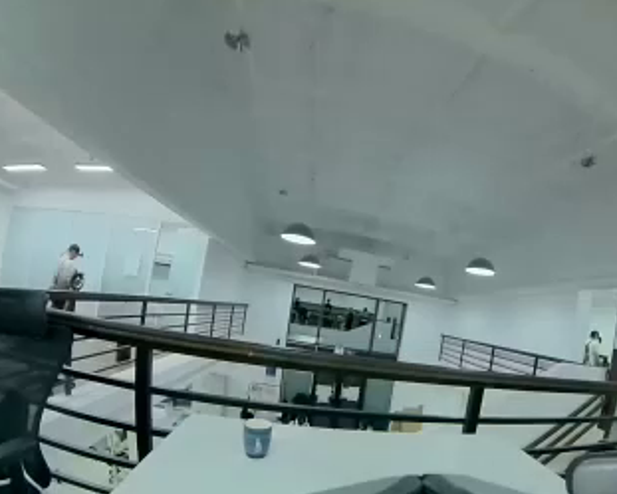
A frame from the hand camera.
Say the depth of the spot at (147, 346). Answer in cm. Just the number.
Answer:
116.1
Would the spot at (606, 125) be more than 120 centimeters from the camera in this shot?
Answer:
Yes.
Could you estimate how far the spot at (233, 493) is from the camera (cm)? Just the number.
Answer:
54.3
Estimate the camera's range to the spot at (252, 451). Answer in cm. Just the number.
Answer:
70.0
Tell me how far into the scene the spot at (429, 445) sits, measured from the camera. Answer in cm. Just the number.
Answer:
82.7
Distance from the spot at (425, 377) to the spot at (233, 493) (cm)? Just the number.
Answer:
83.1
